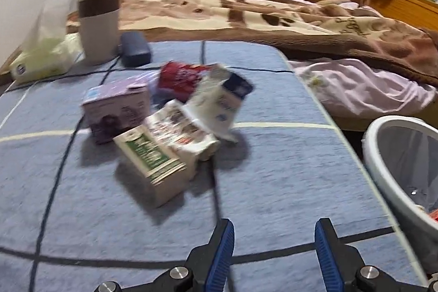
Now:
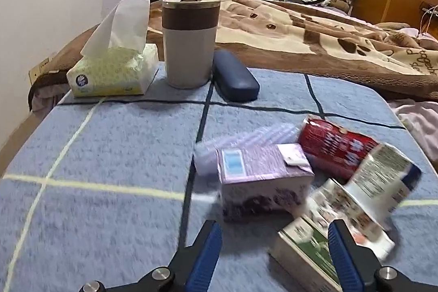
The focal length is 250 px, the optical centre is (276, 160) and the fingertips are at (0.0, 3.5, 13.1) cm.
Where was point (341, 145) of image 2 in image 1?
[190, 76]
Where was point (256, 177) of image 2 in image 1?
[103, 99]
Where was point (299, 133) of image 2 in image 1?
[159, 74]
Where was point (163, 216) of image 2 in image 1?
[57, 146]
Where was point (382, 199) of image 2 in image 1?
[205, 105]
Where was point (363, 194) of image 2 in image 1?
[193, 106]
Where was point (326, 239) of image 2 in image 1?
[151, 140]
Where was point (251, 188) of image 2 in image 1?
[102, 109]
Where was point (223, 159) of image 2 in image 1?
[88, 92]
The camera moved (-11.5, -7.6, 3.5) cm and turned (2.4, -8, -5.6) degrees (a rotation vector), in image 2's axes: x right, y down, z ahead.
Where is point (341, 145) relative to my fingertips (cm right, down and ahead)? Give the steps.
Match in image 1: (190, 76)
Lens distortion: too large to triangulate
Estimated depth ≈ 24.0 cm
Right of the camera ≈ 6.4 cm
Down from the camera ≈ -1.5 cm
From the fingertips = (right, down, depth) - fingertips = (6.4, -1.5, 24.0) - (0.0, 3.5, 13.1) = (6.4, -5.0, 10.9) cm
Between the fingers? no
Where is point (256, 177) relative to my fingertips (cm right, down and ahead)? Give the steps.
Match in image 1: (103, 99)
Lens distortion: too large to triangulate
Estimated depth ≈ 17.7 cm
Right of the camera = (x - centre x) * depth / focal length = (256 - 276) * 17.7 / 250 = -1.4 cm
Down from the camera = (y - centre y) * depth / focal length = (177 - 160) * 17.7 / 250 = 1.2 cm
From the fingertips = (right, down, depth) - fingertips = (-1.4, 1.2, 17.7) - (0.0, 3.5, 13.1) = (-1.4, -2.3, 4.6) cm
Between the fingers? no
